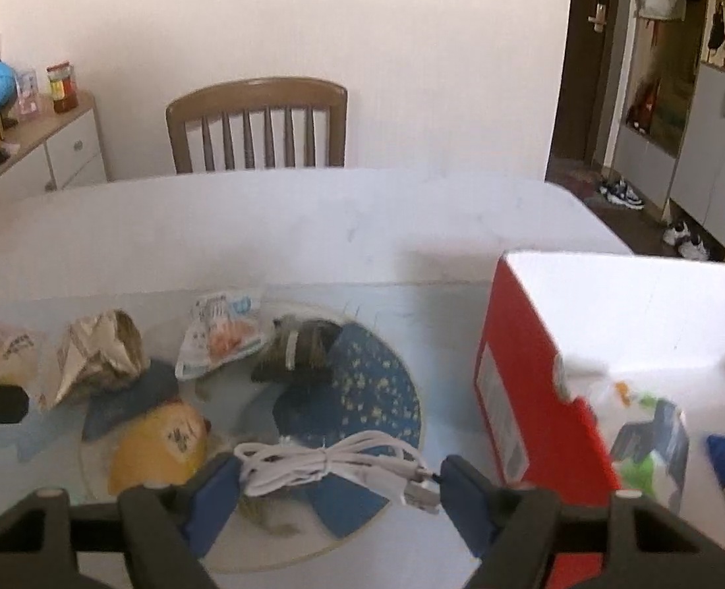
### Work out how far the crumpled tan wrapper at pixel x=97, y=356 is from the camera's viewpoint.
Roughly 31.2 cm from the viewpoint.

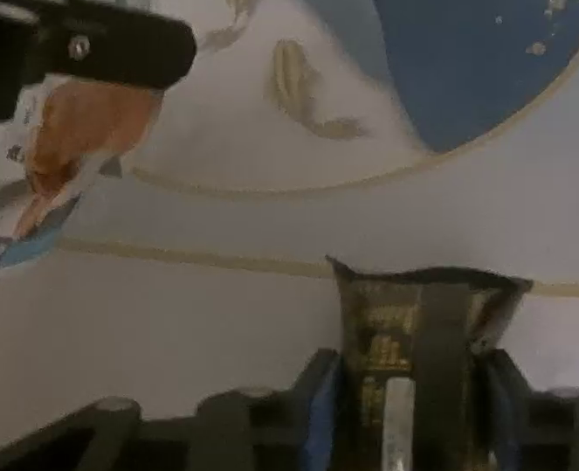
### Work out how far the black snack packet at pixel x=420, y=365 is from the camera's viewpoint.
Roughly 13.1 cm from the viewpoint.

